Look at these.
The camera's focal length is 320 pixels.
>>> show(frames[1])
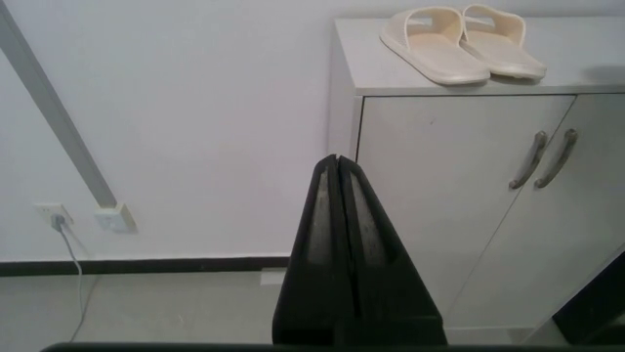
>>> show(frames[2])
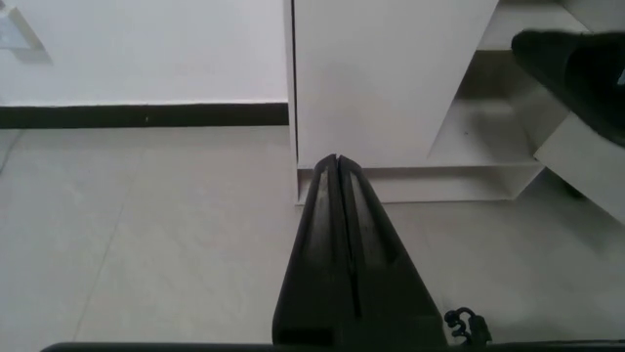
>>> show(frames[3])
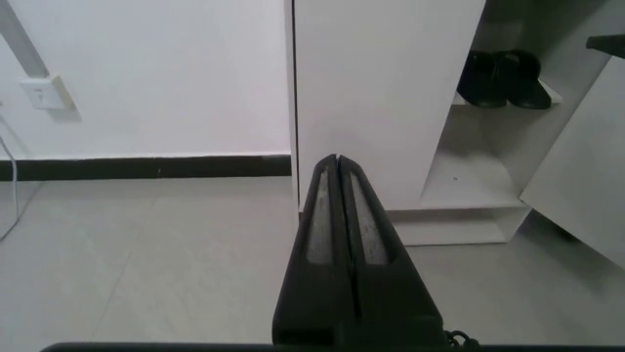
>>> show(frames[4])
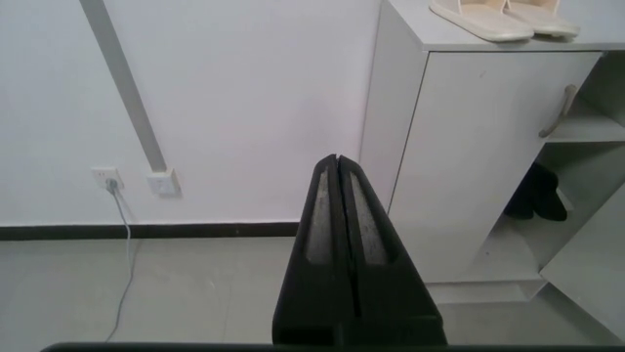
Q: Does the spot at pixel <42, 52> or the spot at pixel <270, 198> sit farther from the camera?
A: The spot at pixel <270, 198>.
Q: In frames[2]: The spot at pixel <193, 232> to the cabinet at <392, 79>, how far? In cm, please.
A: 50.6 cm.
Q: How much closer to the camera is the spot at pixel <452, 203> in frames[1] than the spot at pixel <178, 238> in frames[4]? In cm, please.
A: 62.9 cm.
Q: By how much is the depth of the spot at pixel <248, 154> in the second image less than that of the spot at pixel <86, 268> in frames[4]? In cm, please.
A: 22.7 cm.
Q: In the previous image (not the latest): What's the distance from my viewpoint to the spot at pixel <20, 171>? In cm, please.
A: 89.0 cm.
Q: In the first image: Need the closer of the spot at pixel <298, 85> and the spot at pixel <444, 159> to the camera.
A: The spot at pixel <444, 159>.
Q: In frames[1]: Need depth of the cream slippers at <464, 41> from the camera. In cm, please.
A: 41.2 cm.
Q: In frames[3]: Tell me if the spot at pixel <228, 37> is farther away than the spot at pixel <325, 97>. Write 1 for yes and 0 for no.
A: 1
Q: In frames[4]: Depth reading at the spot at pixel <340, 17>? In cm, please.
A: 69.9 cm.
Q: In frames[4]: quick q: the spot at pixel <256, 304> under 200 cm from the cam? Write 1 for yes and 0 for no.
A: 1
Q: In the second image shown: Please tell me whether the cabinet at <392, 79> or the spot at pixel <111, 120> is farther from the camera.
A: The spot at pixel <111, 120>.
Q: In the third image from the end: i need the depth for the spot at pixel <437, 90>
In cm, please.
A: 49.0 cm.
